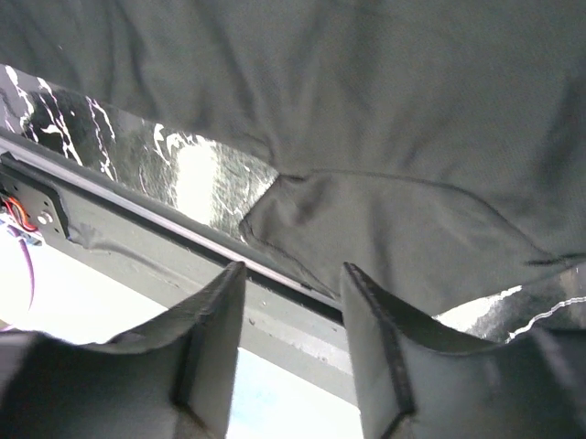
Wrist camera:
Input: Say whether the arm needs to shift left or right to align with the fabric at (417, 123).
Output: Right.
Input: How far past the fingertips, in the pointing direction, is the fabric at (417, 123)?
Output: 0.071 metres.
